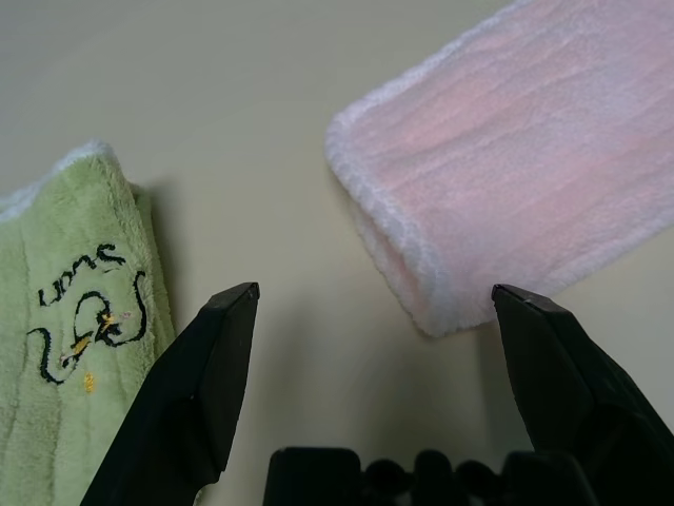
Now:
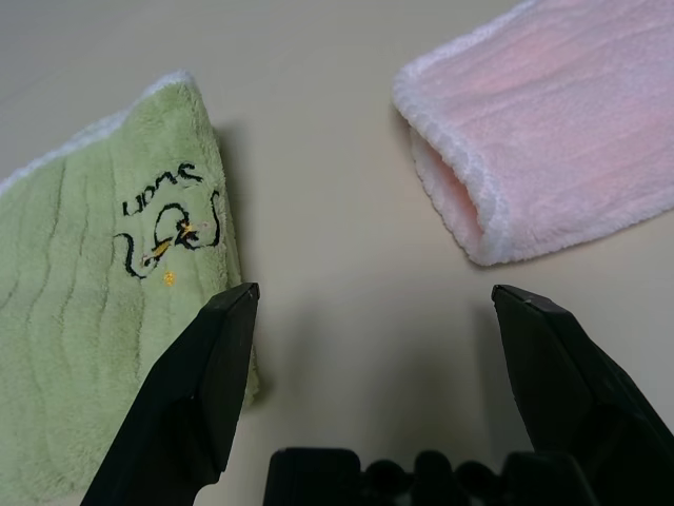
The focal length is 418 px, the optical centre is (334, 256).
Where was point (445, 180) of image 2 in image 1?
[386, 242]
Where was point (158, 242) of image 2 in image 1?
[78, 338]
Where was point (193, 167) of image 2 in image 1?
[113, 247]
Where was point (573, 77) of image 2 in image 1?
[504, 128]
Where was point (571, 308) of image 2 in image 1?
hidden
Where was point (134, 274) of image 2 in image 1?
[50, 379]
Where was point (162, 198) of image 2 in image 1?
[81, 286]
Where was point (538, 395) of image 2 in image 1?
on the gripper
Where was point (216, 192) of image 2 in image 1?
[141, 272]
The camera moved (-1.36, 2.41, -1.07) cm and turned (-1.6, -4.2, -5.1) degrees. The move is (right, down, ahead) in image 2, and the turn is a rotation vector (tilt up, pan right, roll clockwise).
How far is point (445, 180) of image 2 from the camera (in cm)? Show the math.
Match in image 1: (386, 242)
Lens distortion: small
Without the rotation = (386, 242) rotated by (1.6, 4.2, 5.1) degrees = (419, 236)
Shift in y = 236 - 180 = 56 px
Pixels from centre = 236 - 256 = -20 px
Depth = (focal length · move down - pixels from centre · move ahead) / shift = (418 · 2.41 - (-20) · (-1.07)) / 56 = (1007.38 - 21.4) / 56 = 985.98 / 56 = 17.6 cm
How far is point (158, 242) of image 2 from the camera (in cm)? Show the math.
Match in image 1: (78, 338)
Lens distortion: small
Without the rotation = (78, 338) rotated by (1.6, 4.2, 5.1) degrees = (114, 302)
Shift in y = 302 - 242 = 60 px
Pixels from centre = 302 - 256 = 46 px
Depth = (focal length · move down - pixels from centre · move ahead) / shift = (418 · 2.41 - 46 · (-1.07)) / 60 = (1007.38 - (-49.22)) / 60 = 1056.6 / 60 = 17.6 cm
